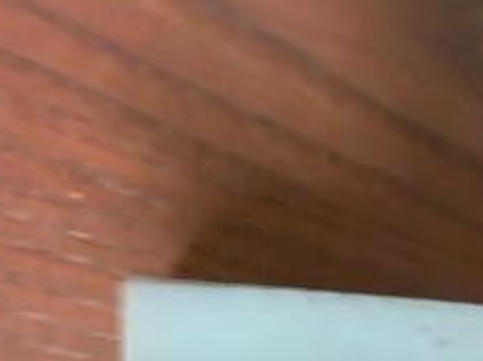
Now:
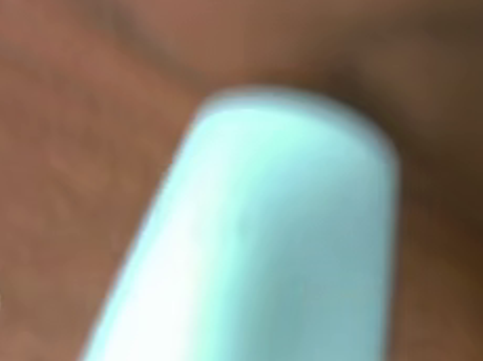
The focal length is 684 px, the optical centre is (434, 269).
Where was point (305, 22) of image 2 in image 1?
out of view
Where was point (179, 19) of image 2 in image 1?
out of view
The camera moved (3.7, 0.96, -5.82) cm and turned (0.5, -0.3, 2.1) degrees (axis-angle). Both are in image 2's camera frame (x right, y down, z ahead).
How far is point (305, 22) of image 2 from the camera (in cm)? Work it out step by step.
Same point in image 1: out of view, so can't triangulate
Depth ≈ 23.2 cm
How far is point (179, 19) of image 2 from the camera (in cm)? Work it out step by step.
Same point in image 1: out of view, so can't triangulate
Depth ≈ 22.0 cm
